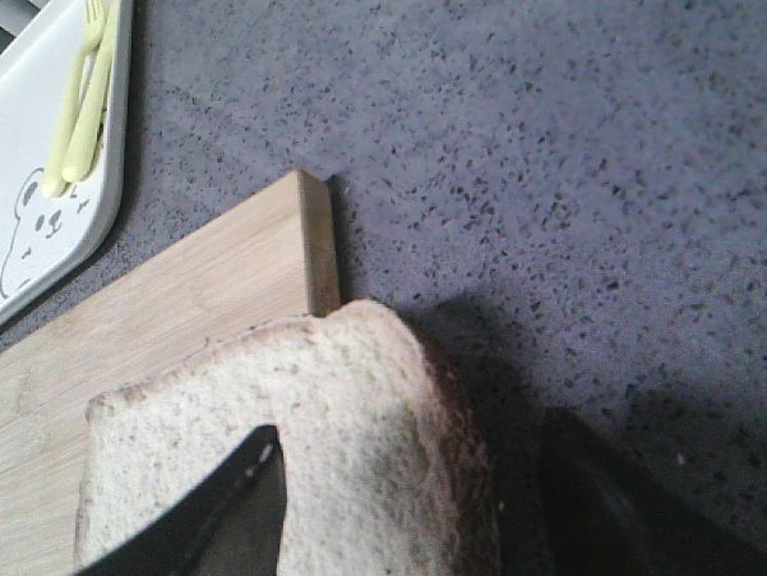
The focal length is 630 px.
(1) How far should the hand move laterally to line up with the tray at [49, 235]? Tell me briefly.
Solution: 8.1 in left, more or less.
(2) Relative to the claw's center line in the wrist camera, how far up or down is the bread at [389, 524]? Answer in a sentence.
Solution: Shift 0.9 in down to line up.
(3) How far should the end effector advance along its axis to be level with the wooden board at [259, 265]? Tell me briefly.
Solution: Looks like 4.2 in.
(4) After going 5 in forward, am I still short of the tray at [49, 235]?
Solution: Yes
(5) Relative to the hand, does the wooden board fall on the left or right? Tell me briefly.
Solution: Left for the wooden board.
